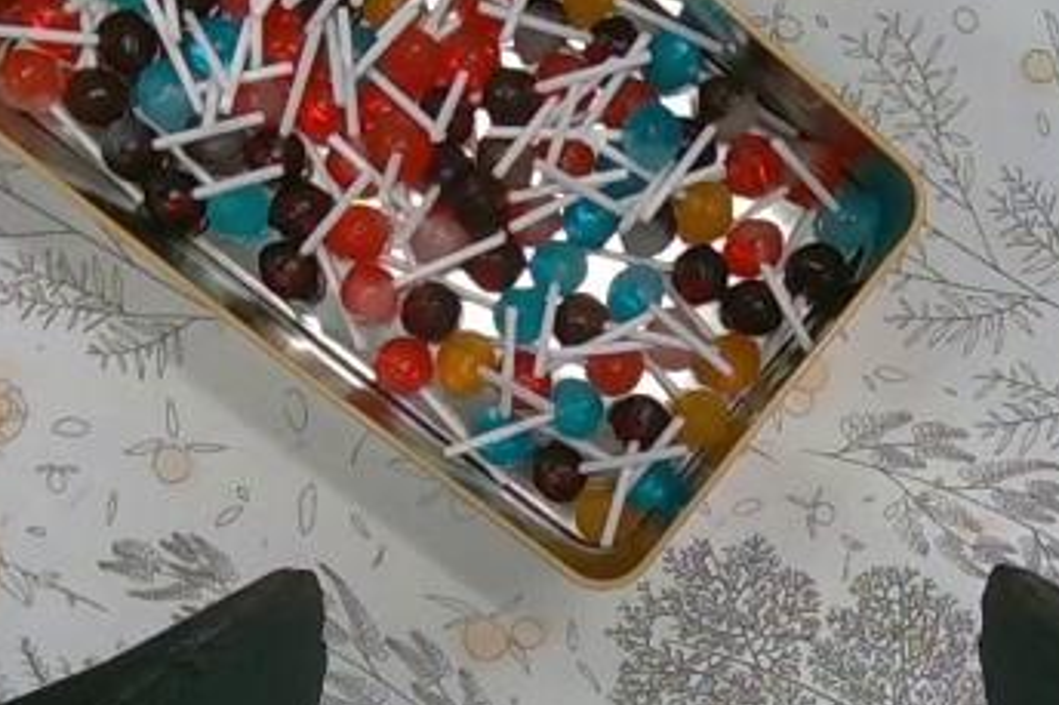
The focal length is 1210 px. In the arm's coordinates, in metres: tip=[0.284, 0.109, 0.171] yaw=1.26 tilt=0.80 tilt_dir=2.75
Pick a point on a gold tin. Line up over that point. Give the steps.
Gold tin: at (417, 121)
Going straight down, the gripper lands at: (612, 480)
Offset right in the image ≈ -0.044 m
Offset up in the image ≈ 0.082 m
Image right, in the arm's axes = (cos(yaw), sin(yaw)) = (cos(1.26), sin(1.26)) = (0.306, 0.952)
Image up, in the arm's axes = (-sin(yaw), cos(yaw)) = (-0.952, 0.306)
Move = offset right × image right + offset up × image up = -0.044 × (0.306, 0.952) + 0.082 × (-0.952, 0.306) = (-0.092, -0.017) m
New position = tip + move = (0.284, 0.109) + (-0.092, -0.017) = (0.192, 0.092) m
Length of the move = √((-0.092)² + (-0.017)²) = 0.094 m
Lined up already (within 0.02 m)? 0.094 ≥ 0.02, so no
